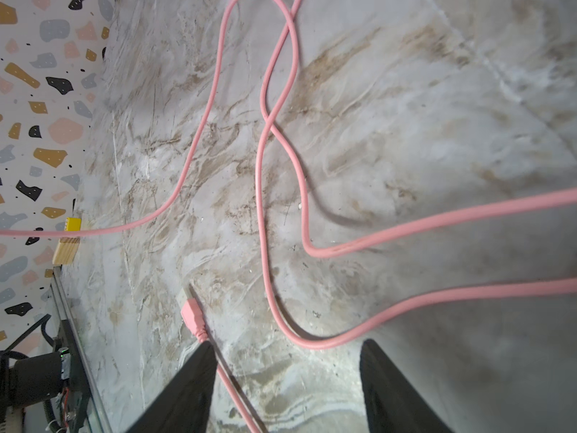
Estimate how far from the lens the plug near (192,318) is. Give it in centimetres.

approximately 19.7 cm

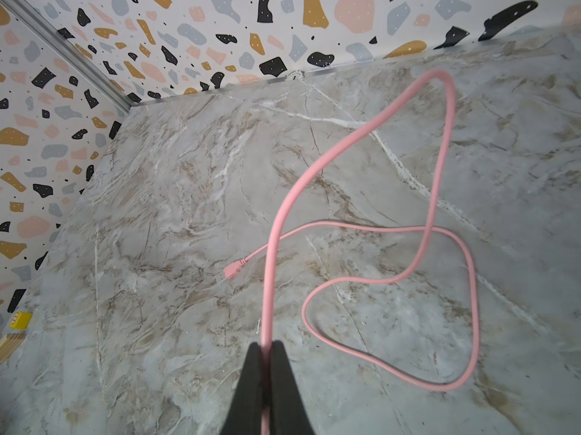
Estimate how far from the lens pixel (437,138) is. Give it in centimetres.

approximately 31.1 cm

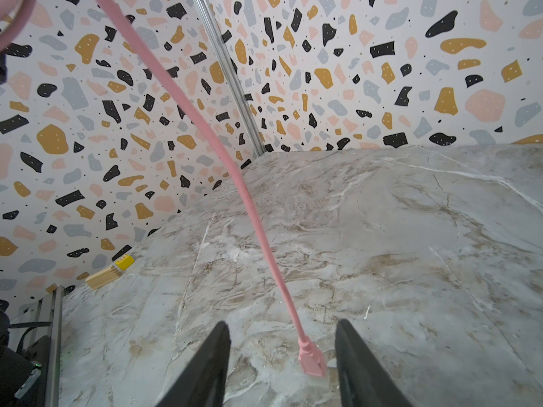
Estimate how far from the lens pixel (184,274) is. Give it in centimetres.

approximately 44.7 cm

